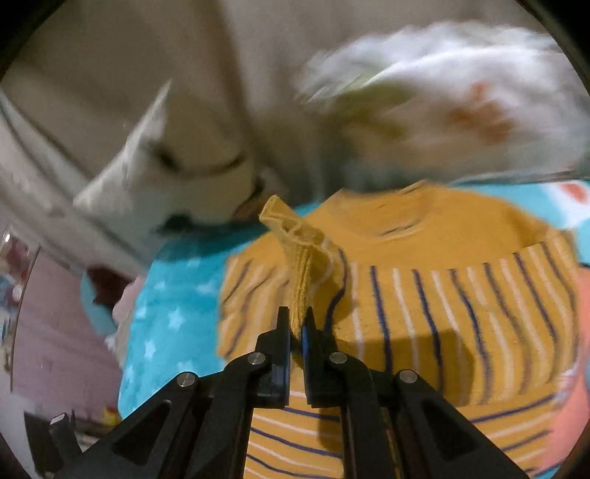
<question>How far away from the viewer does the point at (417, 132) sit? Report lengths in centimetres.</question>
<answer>Close to 18 centimetres.</answer>
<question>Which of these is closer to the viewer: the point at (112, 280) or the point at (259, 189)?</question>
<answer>Closer: the point at (259, 189)</answer>
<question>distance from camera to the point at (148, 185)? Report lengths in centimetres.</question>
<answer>22 centimetres or so.</answer>
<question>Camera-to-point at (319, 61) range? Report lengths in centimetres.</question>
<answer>Around 15 centimetres.</answer>
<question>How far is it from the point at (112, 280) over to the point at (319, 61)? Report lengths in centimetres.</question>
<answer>approx 137 centimetres</answer>
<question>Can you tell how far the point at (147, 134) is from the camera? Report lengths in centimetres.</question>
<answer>Somewhere near 16 centimetres.</answer>
